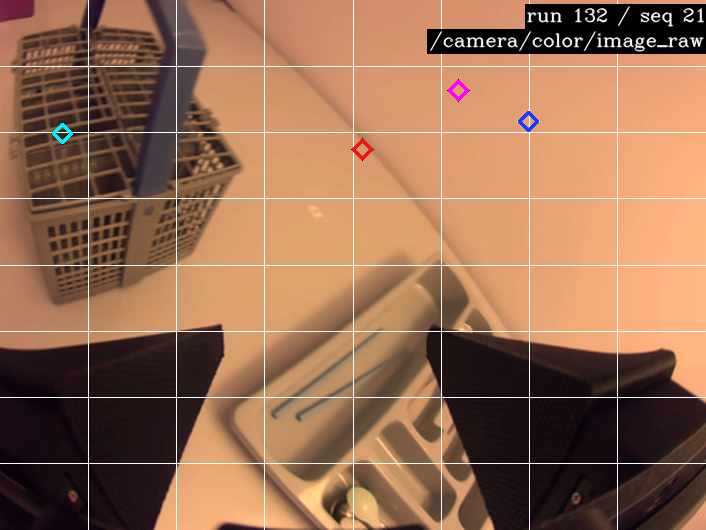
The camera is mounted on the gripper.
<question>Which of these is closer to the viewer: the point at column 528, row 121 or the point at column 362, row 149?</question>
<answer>the point at column 528, row 121</answer>
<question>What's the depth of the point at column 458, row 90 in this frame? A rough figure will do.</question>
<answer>approximately 20 inches</answer>
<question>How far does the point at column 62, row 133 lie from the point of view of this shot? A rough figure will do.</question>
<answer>approximately 5 inches</answer>
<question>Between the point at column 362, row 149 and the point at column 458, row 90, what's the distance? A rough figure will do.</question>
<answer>approximately 9 inches</answer>
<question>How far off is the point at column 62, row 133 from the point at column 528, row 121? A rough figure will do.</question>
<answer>approximately 24 inches</answer>
